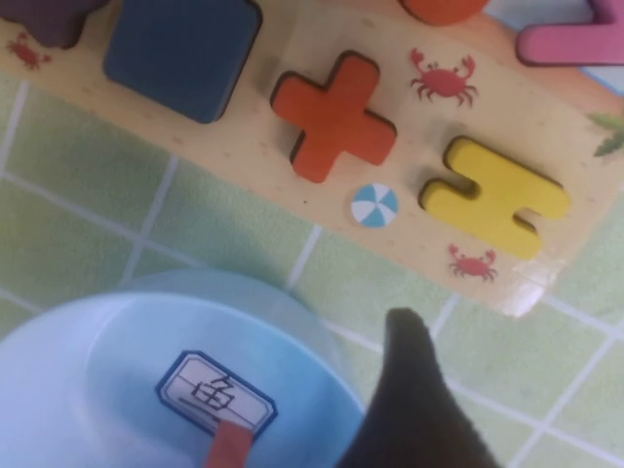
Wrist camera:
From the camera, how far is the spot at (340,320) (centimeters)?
roughly 19.3 centimeters

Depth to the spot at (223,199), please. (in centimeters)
roughly 18.2 centimeters

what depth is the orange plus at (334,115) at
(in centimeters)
roughly 16.3 centimeters

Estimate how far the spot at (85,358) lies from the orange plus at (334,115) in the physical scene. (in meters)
roughly 0.117 meters

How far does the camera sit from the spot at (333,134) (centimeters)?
roughly 16.5 centimeters

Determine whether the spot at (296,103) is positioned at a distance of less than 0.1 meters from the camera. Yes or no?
no

